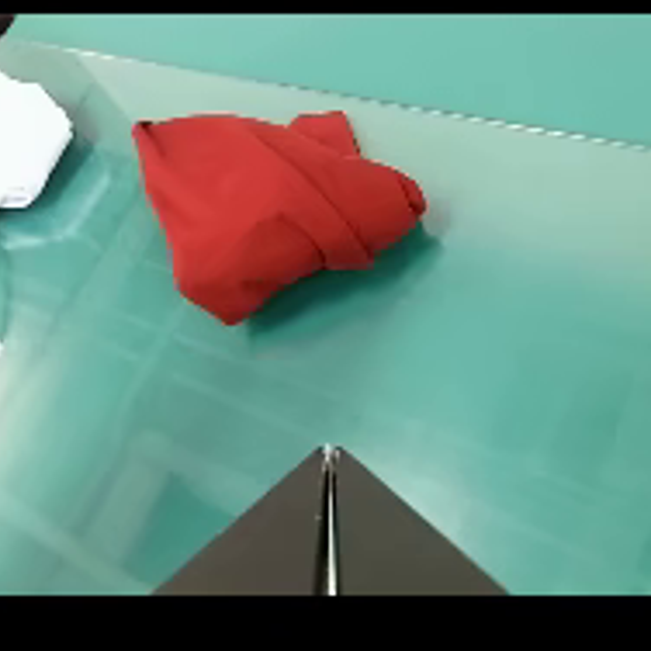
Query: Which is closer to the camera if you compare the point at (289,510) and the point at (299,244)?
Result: The point at (289,510).
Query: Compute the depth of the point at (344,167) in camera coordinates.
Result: Depth: 533 millimetres.
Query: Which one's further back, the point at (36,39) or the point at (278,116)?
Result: The point at (36,39) sits farther back.
